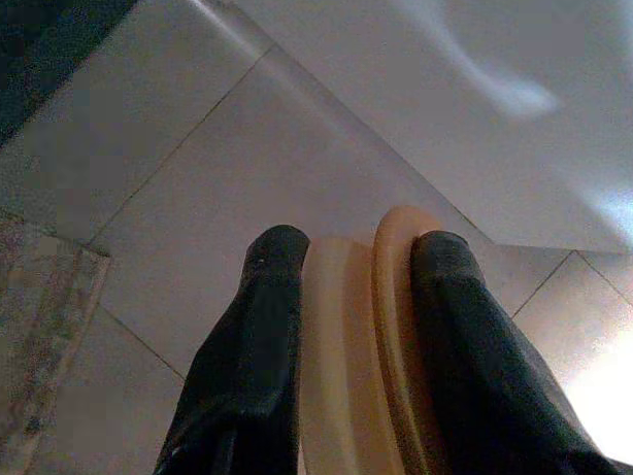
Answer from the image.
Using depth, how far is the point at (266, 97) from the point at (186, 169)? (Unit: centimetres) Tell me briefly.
It's about 17.7 cm.
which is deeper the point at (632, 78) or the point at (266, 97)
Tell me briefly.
The point at (266, 97) lies farther out.
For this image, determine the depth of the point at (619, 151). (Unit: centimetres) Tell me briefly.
27.4 cm, roughly.
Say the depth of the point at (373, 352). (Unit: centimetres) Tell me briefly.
7.3 cm.
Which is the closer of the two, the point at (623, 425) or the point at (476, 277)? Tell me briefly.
It's the point at (476, 277).
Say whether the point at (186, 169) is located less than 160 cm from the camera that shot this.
yes
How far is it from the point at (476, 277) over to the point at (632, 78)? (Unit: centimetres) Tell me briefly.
21.7 cm or so.
